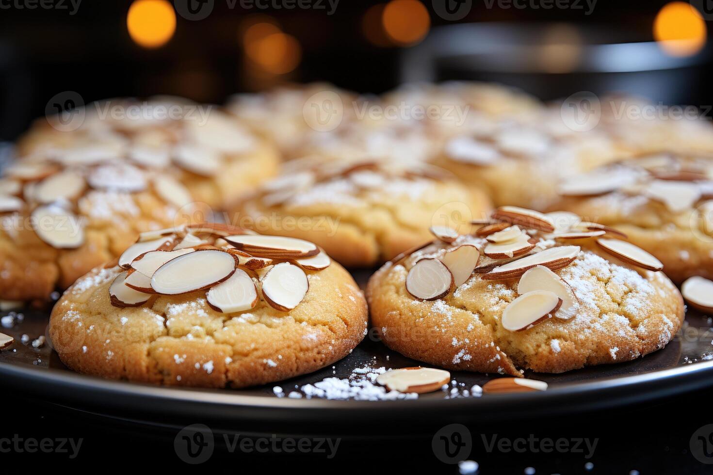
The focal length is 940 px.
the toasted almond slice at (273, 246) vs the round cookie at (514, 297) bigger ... the round cookie
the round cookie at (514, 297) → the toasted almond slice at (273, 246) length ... 53 mm
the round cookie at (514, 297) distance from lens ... 196 mm
